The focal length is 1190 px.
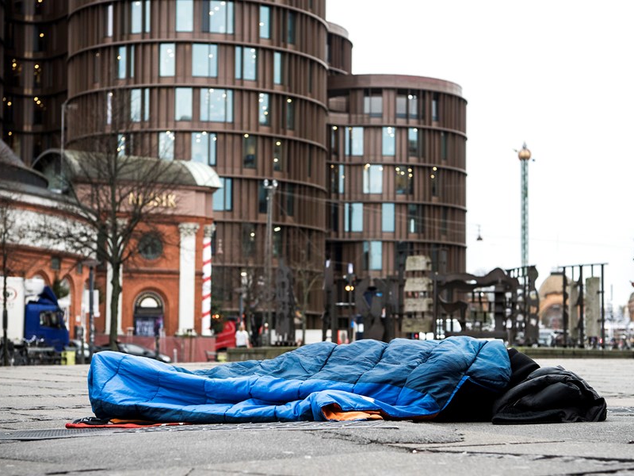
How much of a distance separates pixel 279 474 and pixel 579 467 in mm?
1088

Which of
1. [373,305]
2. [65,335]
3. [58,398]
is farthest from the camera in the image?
[65,335]

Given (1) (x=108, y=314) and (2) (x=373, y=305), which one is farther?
(1) (x=108, y=314)

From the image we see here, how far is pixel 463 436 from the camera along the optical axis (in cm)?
566

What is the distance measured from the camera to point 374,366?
7479 mm

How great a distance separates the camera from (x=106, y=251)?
1571 inches

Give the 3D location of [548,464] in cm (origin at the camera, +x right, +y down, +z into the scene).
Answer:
(86, 84, 443)

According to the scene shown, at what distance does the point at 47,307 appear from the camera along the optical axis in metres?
44.9

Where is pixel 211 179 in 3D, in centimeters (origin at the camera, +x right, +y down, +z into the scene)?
(-577, -318, 6517)

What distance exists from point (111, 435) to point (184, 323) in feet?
199

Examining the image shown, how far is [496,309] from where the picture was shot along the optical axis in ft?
107

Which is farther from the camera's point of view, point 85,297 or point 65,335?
point 85,297

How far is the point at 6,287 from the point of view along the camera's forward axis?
124 ft

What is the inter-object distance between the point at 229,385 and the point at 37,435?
1631mm

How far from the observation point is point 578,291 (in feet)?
119

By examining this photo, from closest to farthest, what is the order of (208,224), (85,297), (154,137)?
1. (85,297)
2. (208,224)
3. (154,137)

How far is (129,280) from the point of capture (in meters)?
65.1

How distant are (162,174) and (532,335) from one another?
1700 cm

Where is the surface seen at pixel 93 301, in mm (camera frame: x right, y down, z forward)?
(-7177, 2046, 38375)

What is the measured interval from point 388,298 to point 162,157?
55.1ft

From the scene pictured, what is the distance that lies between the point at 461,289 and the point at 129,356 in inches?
1055

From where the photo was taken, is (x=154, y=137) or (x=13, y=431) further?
(x=154, y=137)

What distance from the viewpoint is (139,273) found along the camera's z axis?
64.7 metres
